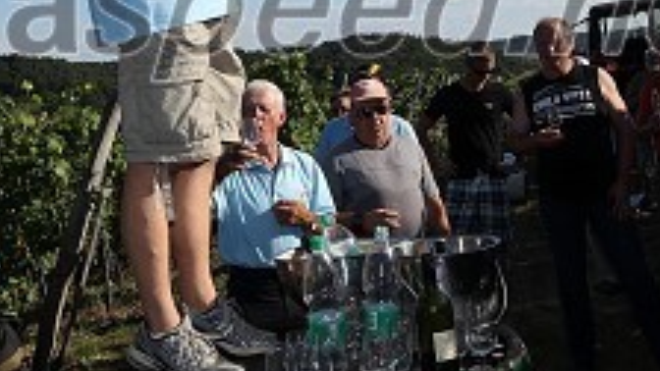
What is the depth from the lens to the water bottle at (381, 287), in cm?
242.0
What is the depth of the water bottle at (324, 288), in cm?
238.3
